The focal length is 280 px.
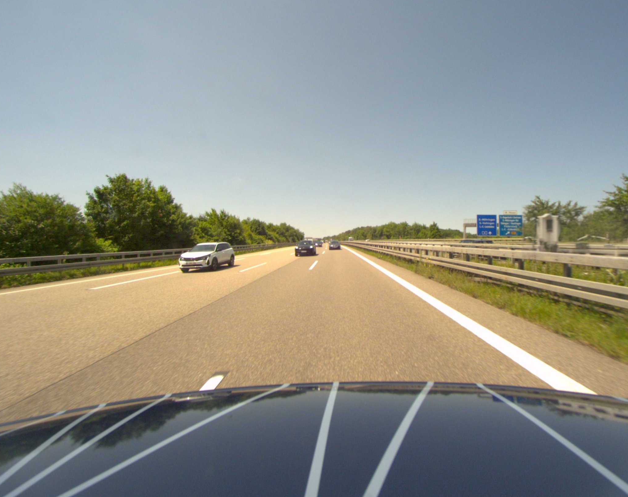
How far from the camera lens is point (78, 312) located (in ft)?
25.7

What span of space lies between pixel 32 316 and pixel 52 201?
13888 millimetres

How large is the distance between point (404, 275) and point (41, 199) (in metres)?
20.0

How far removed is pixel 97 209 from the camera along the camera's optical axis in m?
22.5

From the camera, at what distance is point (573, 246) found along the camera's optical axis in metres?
14.6

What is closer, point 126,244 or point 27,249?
point 27,249

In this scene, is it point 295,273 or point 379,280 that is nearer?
point 379,280

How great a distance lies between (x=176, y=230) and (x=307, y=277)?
20.8 meters

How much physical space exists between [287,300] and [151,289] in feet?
20.1

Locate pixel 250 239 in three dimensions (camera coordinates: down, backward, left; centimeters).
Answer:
(-178, -5900, 1274)

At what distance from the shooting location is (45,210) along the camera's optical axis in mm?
16701

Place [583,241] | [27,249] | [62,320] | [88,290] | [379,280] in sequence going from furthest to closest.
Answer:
[27,249] > [583,241] > [88,290] > [379,280] > [62,320]

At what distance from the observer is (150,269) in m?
19.9

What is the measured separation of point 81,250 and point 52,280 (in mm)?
5601

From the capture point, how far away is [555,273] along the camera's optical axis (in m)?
6.11

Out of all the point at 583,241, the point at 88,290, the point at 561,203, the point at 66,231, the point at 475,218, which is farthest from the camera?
the point at 475,218

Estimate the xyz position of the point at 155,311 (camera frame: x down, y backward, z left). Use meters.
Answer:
(1.59, -7.55, 3.99)

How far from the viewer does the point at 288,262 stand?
72.6ft

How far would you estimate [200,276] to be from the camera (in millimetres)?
14713

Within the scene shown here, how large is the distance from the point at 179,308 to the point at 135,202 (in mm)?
21491

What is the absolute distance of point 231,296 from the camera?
9092mm

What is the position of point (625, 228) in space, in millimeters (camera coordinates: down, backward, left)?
(-903, -11614, -14322)

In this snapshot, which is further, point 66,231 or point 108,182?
point 108,182
